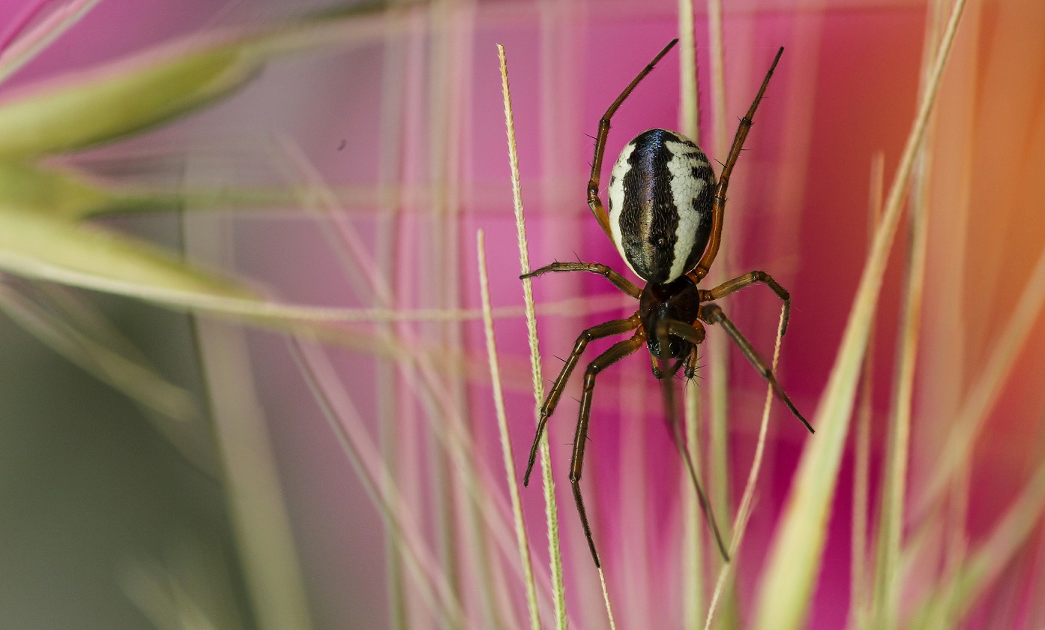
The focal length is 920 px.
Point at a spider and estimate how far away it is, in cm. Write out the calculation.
Position in the image: (668, 265)
Edges: (597, 565), (676, 39)
Size in the image = sqrt((676 - 597)^2 + (565 - 39)^2) = 532 px
Physical size ≈ 1.6 cm
Depth = focal length * physical size / size in the image = 920 * 1.6 / 532 = 2.8 cm
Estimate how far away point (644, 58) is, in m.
0.031
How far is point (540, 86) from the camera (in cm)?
3.2
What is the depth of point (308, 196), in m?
0.033
